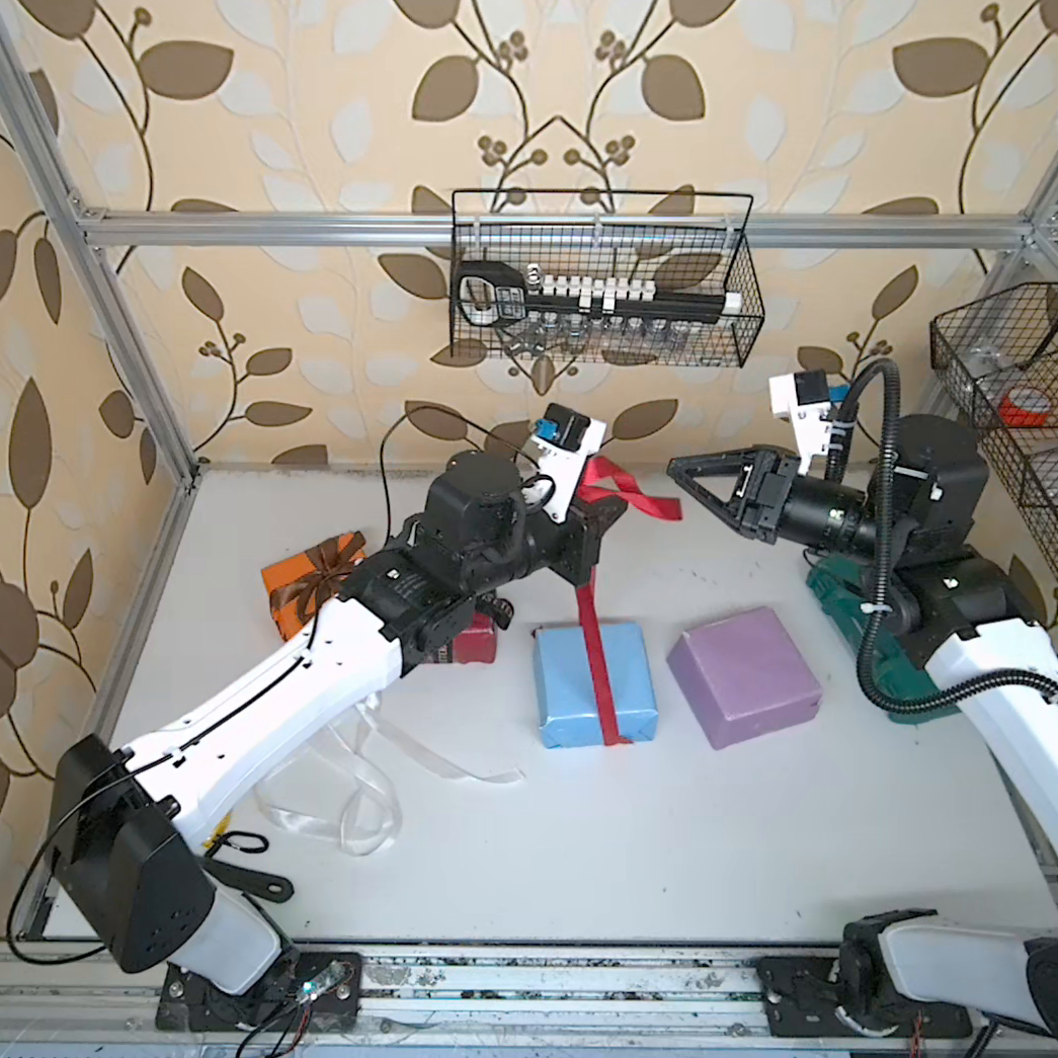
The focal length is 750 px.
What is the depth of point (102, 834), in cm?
46.1
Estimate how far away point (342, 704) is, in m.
0.508
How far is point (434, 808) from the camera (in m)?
0.880
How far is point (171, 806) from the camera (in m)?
0.422
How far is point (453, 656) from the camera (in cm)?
97.1
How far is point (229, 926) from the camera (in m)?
0.563
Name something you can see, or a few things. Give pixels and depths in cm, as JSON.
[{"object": "white satin ribbon", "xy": [368, 814], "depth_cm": 87.0}, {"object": "purple gift box", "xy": [742, 675], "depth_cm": 89.9}]
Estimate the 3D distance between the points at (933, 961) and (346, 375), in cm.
97.5
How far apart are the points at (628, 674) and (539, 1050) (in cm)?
39.6
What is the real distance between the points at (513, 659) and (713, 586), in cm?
31.6
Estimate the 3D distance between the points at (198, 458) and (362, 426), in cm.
29.9
